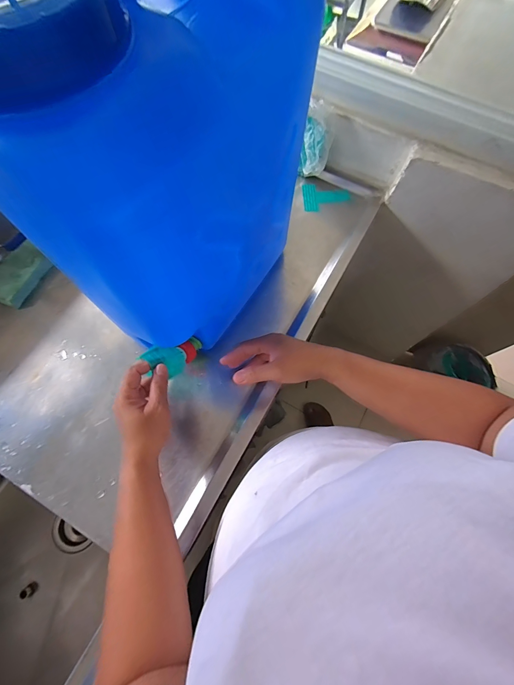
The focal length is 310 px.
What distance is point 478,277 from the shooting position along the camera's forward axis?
66.4 cm

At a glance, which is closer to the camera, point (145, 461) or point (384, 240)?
point (145, 461)

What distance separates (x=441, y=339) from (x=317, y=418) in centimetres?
61.2

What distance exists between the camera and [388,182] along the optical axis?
621mm

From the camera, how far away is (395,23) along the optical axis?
43.31 inches

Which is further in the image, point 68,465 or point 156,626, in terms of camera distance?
point 68,465

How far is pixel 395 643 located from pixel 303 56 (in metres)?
0.448

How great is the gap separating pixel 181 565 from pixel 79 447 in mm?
241

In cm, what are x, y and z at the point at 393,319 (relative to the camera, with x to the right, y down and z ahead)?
(41.3, -6.9, 93.1)

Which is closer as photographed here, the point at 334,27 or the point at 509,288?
the point at 509,288

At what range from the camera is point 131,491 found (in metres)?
0.351

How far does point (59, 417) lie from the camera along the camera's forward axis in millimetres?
483

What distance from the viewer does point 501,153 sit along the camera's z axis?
494 mm

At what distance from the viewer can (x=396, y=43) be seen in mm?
1102

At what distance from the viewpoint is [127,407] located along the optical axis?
0.378 metres

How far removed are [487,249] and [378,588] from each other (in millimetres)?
658

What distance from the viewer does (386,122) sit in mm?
545

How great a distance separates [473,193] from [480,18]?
28.56 inches

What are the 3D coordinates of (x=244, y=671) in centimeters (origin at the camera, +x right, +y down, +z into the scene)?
(-0.7, 17.5, 16.3)

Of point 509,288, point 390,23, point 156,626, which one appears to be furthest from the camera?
point 390,23

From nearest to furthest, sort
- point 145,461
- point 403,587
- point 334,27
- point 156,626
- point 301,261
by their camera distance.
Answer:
point 403,587, point 156,626, point 145,461, point 301,261, point 334,27

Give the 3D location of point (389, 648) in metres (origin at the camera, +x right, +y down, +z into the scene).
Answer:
(0.065, 0.150, 0.150)

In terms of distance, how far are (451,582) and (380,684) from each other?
0.057m
